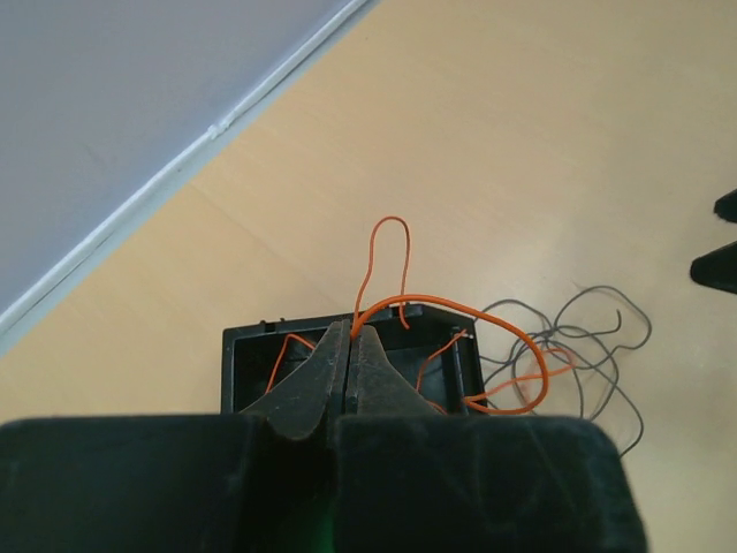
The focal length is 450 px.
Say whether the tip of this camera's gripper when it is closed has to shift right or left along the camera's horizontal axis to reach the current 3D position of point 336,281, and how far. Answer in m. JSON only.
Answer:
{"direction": "left", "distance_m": 0.025}

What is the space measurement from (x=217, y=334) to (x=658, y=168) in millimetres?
425

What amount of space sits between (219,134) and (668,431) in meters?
0.498

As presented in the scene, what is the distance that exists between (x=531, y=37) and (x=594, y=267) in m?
0.270

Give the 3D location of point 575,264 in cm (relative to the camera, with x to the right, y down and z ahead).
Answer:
(17.4, -1.6, 38.3)

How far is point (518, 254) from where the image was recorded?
39.2 cm

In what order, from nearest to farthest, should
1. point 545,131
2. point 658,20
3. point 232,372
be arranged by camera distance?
1. point 232,372
2. point 545,131
3. point 658,20

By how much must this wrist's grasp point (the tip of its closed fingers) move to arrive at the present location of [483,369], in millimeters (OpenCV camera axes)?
(95, 53, 212)

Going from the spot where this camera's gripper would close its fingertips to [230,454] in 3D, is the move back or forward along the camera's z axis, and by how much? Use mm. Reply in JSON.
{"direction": "back", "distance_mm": 116}

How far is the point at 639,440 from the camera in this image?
1.057ft

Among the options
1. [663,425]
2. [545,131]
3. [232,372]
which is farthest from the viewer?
[545,131]

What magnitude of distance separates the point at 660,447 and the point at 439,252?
224 millimetres

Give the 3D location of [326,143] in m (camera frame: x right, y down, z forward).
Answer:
(-0.046, -0.142, 0.459)

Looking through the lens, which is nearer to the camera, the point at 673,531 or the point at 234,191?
the point at 673,531

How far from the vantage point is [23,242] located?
0.405 metres

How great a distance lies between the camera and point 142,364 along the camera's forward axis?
393 mm

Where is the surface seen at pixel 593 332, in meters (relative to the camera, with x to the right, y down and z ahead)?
(0.179, 0.040, 0.361)

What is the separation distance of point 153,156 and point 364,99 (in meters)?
0.225

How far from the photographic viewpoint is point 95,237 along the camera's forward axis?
448 millimetres

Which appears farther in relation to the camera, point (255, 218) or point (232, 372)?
point (255, 218)

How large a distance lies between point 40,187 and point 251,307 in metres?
0.209

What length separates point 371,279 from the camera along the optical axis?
39.9 cm

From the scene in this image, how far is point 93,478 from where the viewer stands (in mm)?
32

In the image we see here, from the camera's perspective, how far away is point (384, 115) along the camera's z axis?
18.23 inches

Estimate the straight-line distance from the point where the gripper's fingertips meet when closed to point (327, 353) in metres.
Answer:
0.037

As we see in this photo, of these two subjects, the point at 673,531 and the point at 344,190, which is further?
the point at 344,190

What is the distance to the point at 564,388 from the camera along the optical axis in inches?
13.70
